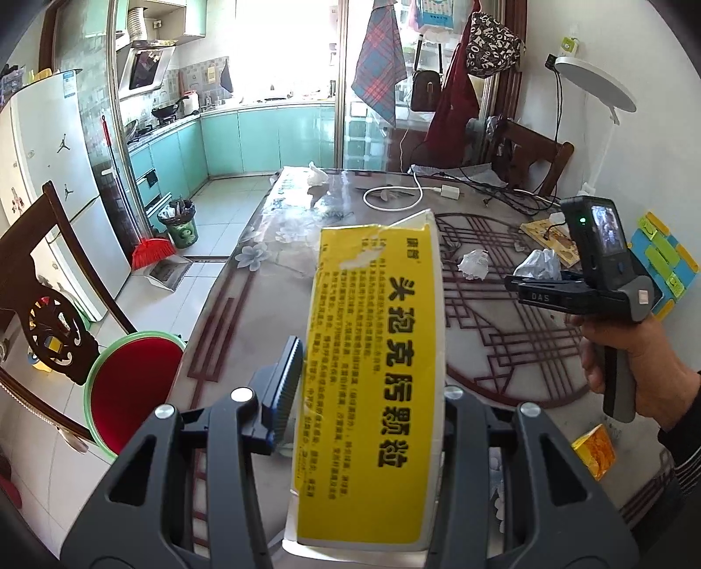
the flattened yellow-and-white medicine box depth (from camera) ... 7.3 centimetres
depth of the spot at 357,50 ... 80.3 centimetres
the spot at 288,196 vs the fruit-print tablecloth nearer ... not found
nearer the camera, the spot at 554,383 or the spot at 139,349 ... the spot at 554,383
